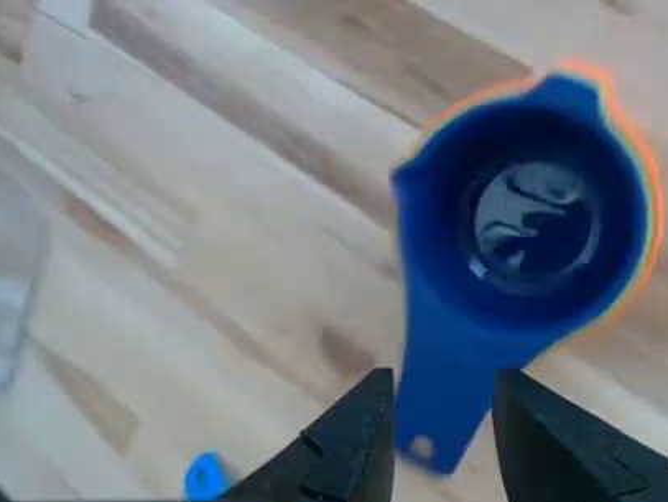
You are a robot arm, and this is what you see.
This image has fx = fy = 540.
[request] What's the distance between the gripper's fingertips and the purple cup near (530, 247)? (Unit: mm)
[reply] 112 millimeters
